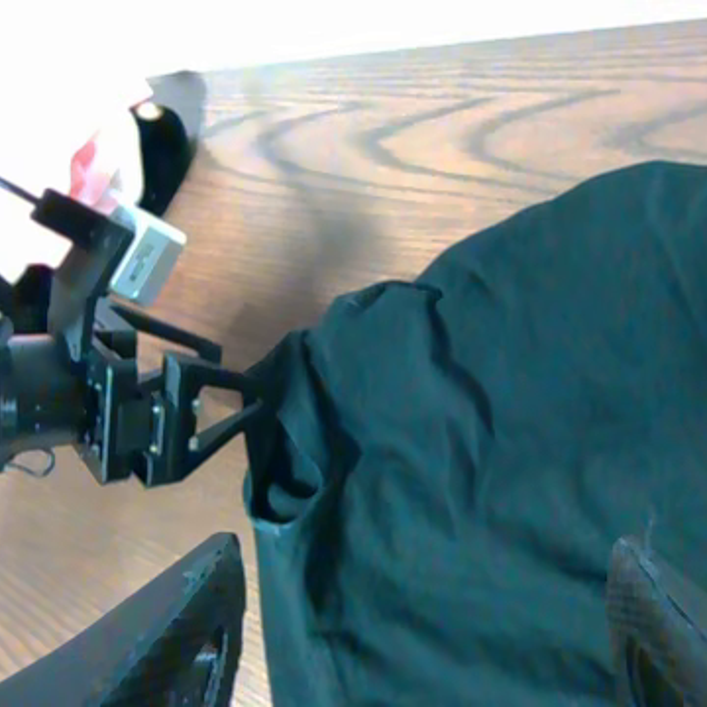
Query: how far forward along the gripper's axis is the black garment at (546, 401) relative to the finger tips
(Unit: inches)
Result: 8.9 inches
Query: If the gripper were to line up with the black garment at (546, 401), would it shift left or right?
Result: right
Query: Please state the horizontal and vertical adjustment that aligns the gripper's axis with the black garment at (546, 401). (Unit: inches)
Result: right: 2.5 inches; down: 3.7 inches
